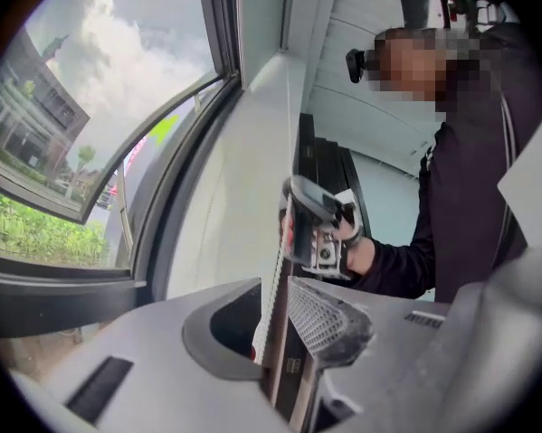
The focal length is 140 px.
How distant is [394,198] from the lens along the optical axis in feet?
5.003

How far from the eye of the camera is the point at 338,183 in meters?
0.534

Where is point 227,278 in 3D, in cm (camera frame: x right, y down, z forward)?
(-9.4, 13.6, 27.5)

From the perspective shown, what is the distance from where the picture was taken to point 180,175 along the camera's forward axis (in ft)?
0.982

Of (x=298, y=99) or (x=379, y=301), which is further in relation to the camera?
(x=298, y=99)

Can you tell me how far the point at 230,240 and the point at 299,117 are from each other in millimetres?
559

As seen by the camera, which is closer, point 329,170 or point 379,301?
point 379,301

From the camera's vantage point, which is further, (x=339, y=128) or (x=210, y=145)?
(x=339, y=128)

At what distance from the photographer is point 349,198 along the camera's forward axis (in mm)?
225

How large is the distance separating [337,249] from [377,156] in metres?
2.159

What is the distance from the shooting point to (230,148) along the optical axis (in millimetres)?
364

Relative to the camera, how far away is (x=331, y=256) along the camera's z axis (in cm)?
20.6

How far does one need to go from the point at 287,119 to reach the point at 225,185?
1.019ft

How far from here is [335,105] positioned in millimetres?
1220

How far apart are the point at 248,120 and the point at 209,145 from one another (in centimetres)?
16.1

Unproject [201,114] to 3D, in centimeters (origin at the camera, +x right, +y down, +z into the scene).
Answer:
(-20.8, -30.3, 32.3)

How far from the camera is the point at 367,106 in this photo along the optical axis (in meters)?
1.083
